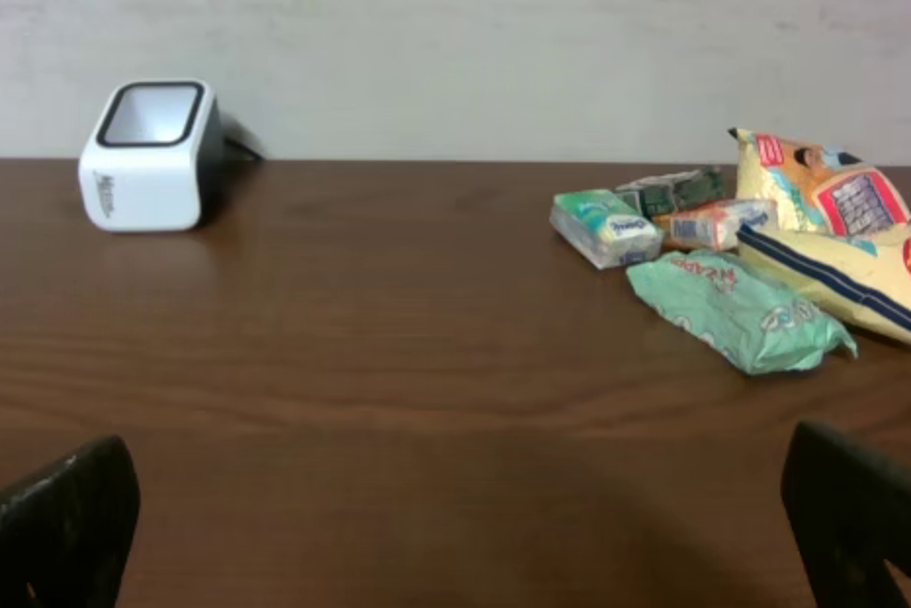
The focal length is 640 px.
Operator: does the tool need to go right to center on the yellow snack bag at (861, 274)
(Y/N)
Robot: Y.
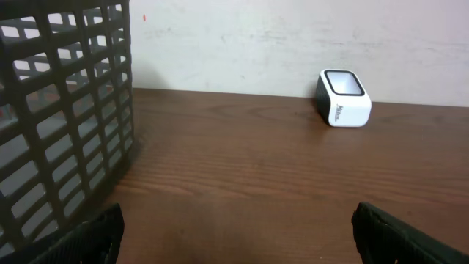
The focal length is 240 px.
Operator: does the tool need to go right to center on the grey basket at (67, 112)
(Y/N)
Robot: N.
